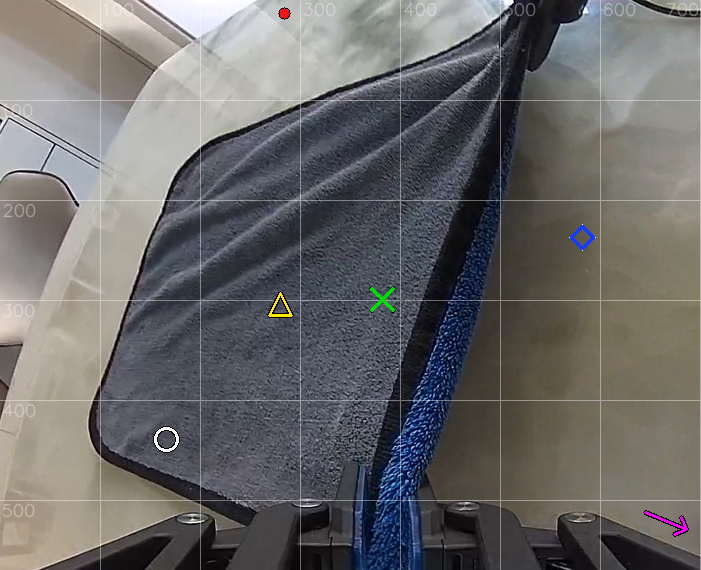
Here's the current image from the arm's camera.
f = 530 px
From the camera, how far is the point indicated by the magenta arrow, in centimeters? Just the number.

12.0

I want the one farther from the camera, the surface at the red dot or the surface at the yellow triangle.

surface at the red dot

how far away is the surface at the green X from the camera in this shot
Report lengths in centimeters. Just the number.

23.1

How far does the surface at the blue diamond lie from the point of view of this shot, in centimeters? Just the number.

18.9

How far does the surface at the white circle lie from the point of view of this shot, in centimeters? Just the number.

29.9

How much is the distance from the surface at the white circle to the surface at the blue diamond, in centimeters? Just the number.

25.4

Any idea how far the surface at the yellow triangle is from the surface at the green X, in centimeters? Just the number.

7.1

